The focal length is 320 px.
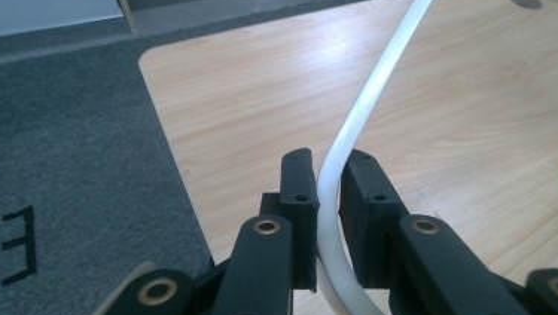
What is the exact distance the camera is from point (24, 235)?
84.7cm

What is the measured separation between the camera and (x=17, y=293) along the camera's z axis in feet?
2.525

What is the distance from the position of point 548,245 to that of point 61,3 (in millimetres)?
1488

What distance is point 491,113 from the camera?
1.061 feet

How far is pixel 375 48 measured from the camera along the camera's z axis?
0.377m

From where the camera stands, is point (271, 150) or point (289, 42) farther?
point (289, 42)

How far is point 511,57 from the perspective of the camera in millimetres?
381

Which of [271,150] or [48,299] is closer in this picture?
[271,150]

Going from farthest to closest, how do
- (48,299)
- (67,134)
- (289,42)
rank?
1. (67,134)
2. (48,299)
3. (289,42)

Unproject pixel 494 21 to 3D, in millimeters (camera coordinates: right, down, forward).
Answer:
(296, -187, 427)

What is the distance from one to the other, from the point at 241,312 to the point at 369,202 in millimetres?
40

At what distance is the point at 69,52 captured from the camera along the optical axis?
1250 millimetres

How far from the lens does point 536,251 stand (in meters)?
0.237

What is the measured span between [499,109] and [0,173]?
1.199 m

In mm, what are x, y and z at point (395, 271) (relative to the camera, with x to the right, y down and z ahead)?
(27, 27, 75)

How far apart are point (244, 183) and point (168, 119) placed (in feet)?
0.323

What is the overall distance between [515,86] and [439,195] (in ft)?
0.633

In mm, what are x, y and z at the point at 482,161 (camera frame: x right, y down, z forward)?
(186, 3, 286)

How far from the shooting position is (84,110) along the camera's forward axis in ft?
3.574

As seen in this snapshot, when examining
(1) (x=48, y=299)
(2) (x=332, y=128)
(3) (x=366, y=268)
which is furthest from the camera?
(1) (x=48, y=299)

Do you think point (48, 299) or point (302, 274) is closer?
point (302, 274)

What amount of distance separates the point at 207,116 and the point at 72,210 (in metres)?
0.789

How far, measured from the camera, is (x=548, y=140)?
1.001ft
